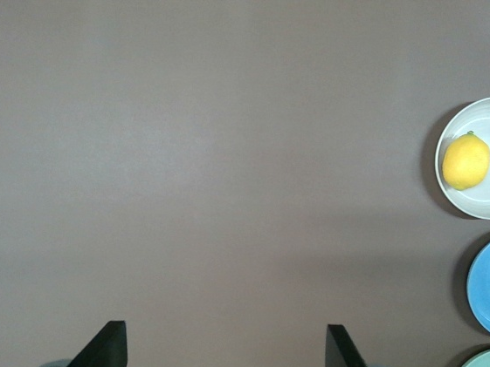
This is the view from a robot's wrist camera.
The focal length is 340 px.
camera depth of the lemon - 0.504 m
